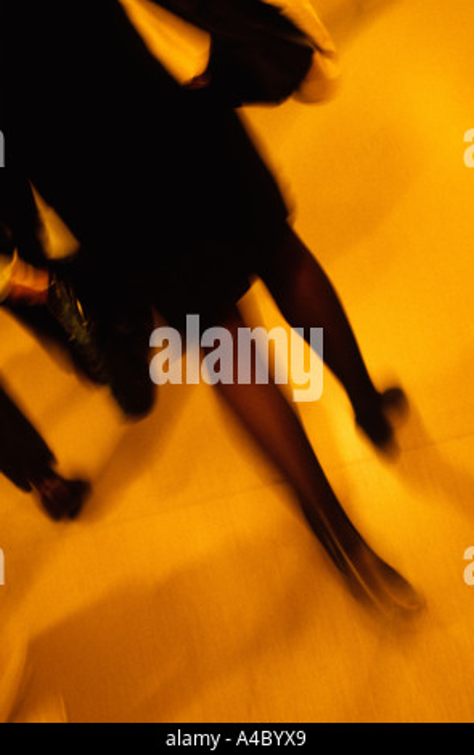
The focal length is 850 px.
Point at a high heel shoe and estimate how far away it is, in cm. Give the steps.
Location: (368, 572)
Edge pixels: (309, 518), (416, 614)
Size in pixels = √((416 − 309)² + (614 − 518)²) = 144 px
Actual size ≈ 22.0 cm
Distance from the camera = focal length × actual size ÷ size in pixels = 850 × 22.0 ÷ 144 = 129.9 cm
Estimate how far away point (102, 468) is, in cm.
157.0
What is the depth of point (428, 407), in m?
1.453
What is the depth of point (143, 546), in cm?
146.6
